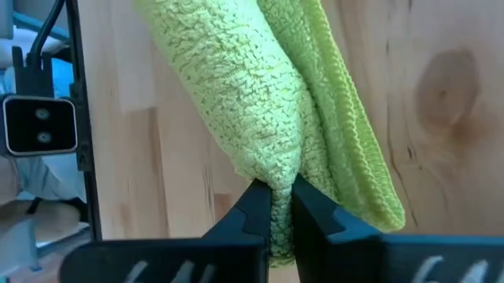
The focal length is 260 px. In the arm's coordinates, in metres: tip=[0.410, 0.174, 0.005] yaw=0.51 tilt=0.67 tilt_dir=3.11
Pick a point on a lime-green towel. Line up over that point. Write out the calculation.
Lime-green towel: at (249, 49)
Spot straight below the gripper: (287, 182)
Offset right in the image ~ -0.003 m
Offset up in the image ~ 0.054 m
Image right, in the arm's axes = (cos(yaw), sin(yaw)) = (cos(0.51), sin(0.51)) = (0.873, 0.488)
Image up, in the arm's axes = (-sin(yaw), cos(yaw)) = (-0.488, 0.873)
Move = offset right * image right + offset up * image up = -0.003 * (0.873, 0.488) + 0.054 * (-0.488, 0.873) = (-0.029, 0.046) m
Goal = tip + move = (0.410, 0.174) + (-0.029, 0.046) = (0.381, 0.220) m
Distance to move = sqrt((-0.029)**2 + 0.046**2) = 0.054 m
Lined up before moving (within 0.02 m)? 0.054 >= 0.02, so no
